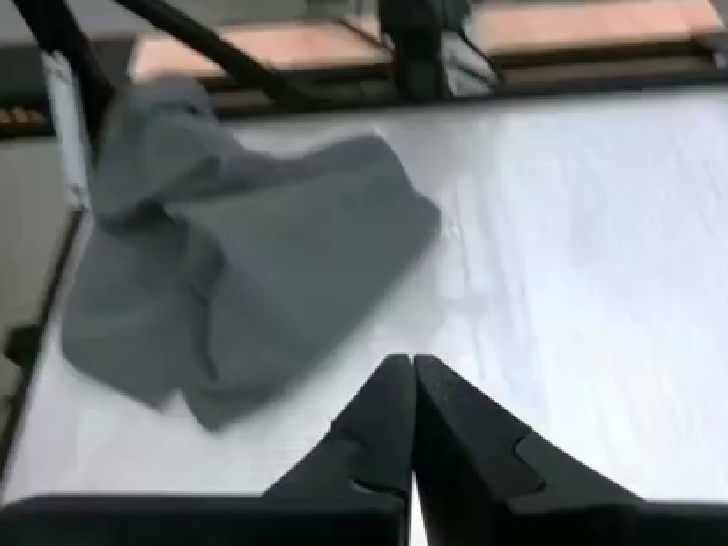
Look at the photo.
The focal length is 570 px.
closest between the point at (11,157) and the point at (156,280):
the point at (156,280)
the point at (674,212) depth from viewpoint:
542 mm
Euclidean distance the point at (711,305) to the point at (587,203):
142 mm
camera range to the point at (711,305):
484 mm
